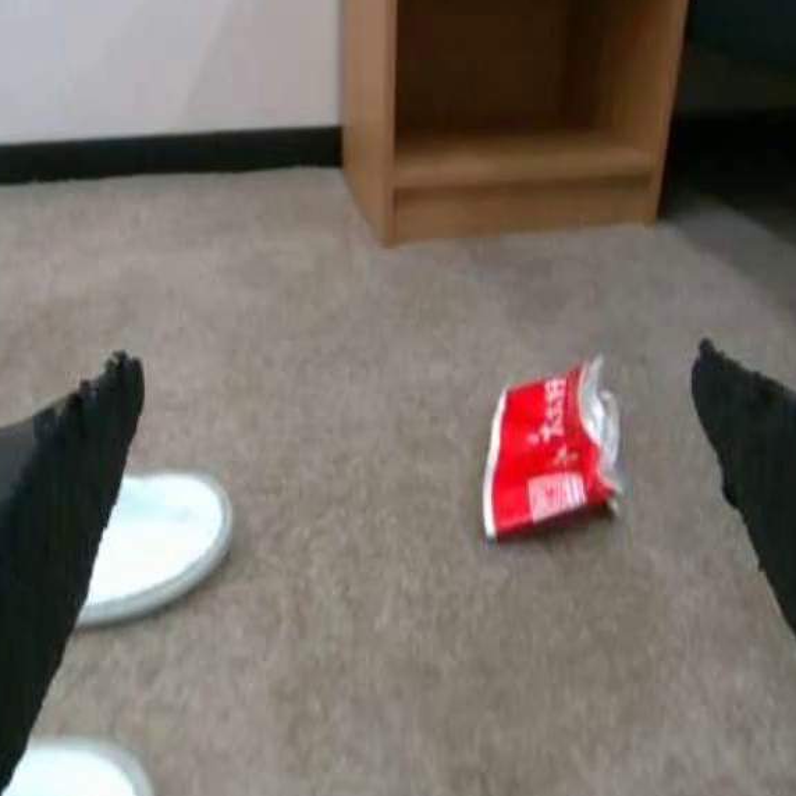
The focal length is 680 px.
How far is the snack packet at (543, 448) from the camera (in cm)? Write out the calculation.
Actual span ≈ 10.9 cm
Endpoints: (486, 463), (618, 430)
Span in pixels = √((618 − 486)² + (463 − 430)²) = 136 px
Distance from the camera = focal length × actual span ÷ span in pixels = 680 × 10.9 ÷ 136 = 54.5 cm
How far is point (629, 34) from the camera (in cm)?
94.3
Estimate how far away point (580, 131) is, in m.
1.019
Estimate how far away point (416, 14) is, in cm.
106.7
